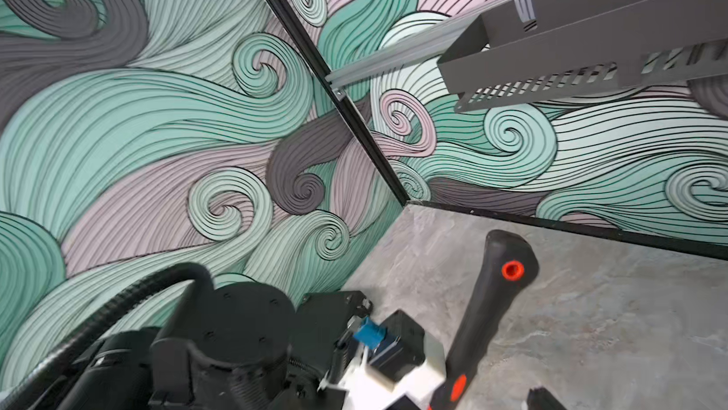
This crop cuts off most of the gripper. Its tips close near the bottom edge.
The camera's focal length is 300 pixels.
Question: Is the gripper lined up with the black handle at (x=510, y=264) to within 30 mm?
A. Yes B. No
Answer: B. No

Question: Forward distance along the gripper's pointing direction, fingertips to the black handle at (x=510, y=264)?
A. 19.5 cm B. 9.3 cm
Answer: B. 9.3 cm

